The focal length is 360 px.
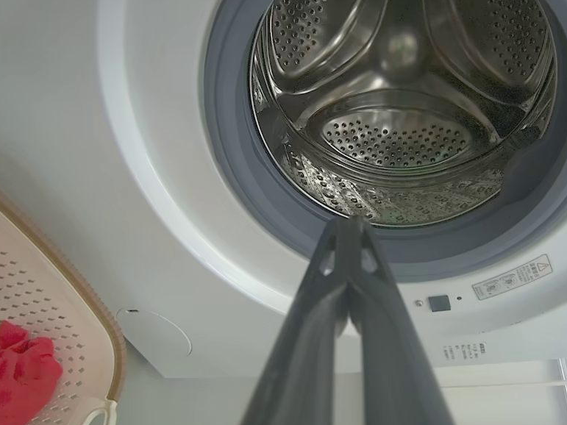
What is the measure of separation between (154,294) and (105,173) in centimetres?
17.2

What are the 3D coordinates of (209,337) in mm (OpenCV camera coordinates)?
(-97, 169, 519)

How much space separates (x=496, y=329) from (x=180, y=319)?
392mm

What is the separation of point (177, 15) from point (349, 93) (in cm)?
43.3

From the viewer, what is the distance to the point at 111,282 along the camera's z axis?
19.86 inches

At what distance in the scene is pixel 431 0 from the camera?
0.54 m

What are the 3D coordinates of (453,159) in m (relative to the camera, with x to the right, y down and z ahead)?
(0.347, -0.110, 0.701)

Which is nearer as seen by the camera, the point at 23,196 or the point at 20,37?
the point at 20,37

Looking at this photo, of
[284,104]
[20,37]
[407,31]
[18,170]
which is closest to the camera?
[20,37]

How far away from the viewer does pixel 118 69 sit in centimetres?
34.4

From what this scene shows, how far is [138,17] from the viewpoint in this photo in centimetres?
31.7

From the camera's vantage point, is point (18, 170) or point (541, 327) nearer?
point (541, 327)

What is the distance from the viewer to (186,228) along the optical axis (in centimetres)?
42.6

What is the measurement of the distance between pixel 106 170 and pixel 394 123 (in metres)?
0.51

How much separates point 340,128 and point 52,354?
0.56 meters

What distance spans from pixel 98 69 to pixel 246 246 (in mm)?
218

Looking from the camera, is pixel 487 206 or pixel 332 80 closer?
pixel 487 206

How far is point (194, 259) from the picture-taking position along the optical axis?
0.43m

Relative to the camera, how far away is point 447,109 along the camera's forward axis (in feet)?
2.12

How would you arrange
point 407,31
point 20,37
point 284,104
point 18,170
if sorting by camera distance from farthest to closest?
point 284,104 > point 407,31 > point 18,170 > point 20,37

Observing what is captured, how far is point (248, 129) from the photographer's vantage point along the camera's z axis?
1.273 feet

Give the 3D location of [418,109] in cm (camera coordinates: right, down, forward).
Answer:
(25.6, -19.8, 66.0)

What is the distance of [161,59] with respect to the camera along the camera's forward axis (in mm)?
333
